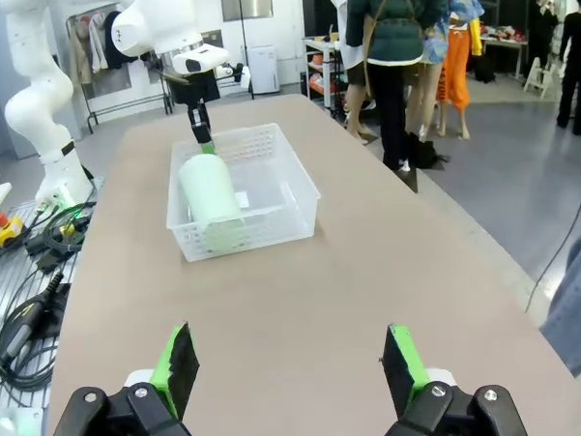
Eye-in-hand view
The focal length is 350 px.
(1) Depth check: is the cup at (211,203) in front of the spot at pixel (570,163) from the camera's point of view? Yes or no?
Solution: yes
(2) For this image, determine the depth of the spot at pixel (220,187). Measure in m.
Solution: 0.52 m
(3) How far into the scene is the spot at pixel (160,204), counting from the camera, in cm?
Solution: 63 cm
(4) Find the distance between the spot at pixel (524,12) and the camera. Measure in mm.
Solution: 4102 mm
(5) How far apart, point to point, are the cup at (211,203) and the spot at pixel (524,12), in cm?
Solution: 630 cm
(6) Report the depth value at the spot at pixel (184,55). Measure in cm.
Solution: 51 cm
